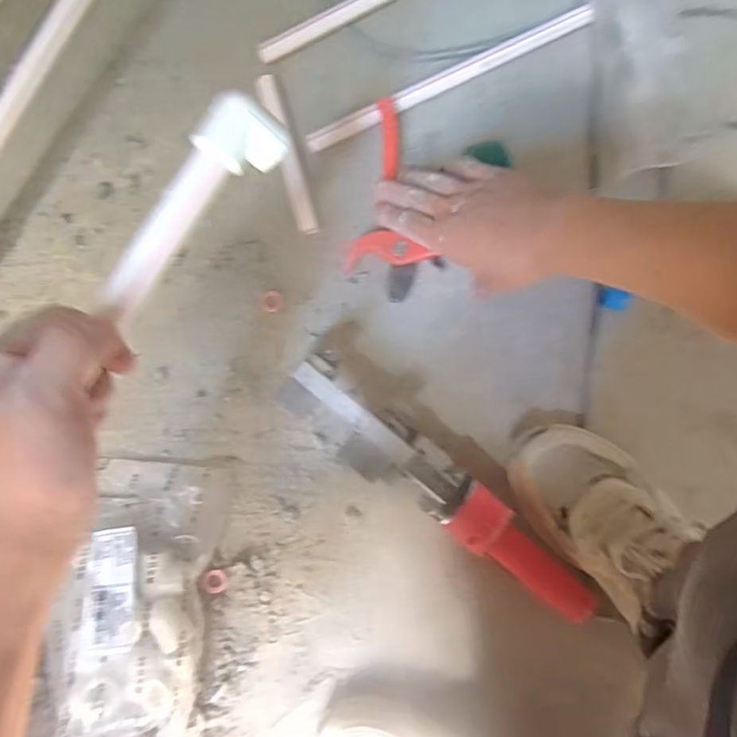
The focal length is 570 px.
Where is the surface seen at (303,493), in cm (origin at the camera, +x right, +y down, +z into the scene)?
(-6.4, 12.2, 55.8)

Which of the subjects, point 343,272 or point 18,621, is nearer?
point 18,621

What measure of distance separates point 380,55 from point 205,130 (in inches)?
15.26

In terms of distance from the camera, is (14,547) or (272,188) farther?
(272,188)

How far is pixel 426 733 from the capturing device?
1.749 feet

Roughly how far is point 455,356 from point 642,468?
235 mm

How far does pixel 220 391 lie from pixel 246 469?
8.1 centimetres

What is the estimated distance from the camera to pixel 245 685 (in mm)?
527

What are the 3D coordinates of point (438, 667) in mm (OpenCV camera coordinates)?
(65, 281, 542)

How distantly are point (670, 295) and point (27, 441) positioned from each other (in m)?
0.354

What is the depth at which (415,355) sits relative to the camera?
57.9 centimetres

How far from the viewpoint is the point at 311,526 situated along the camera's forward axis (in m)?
0.553

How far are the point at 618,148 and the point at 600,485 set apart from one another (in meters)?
0.348

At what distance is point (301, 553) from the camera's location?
0.549 m

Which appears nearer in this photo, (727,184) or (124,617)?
(124,617)

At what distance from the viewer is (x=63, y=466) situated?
25.7 cm

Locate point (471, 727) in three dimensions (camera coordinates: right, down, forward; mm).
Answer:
(94, 328, 528)

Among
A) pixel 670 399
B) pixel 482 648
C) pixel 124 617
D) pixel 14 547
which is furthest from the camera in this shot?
pixel 670 399

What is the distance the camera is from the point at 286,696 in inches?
20.92

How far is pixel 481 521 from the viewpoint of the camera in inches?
19.36

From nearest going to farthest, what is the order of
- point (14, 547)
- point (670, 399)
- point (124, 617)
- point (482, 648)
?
1. point (14, 547)
2. point (124, 617)
3. point (482, 648)
4. point (670, 399)

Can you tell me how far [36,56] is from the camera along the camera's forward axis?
46.5 centimetres

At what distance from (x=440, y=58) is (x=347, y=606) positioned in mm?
577
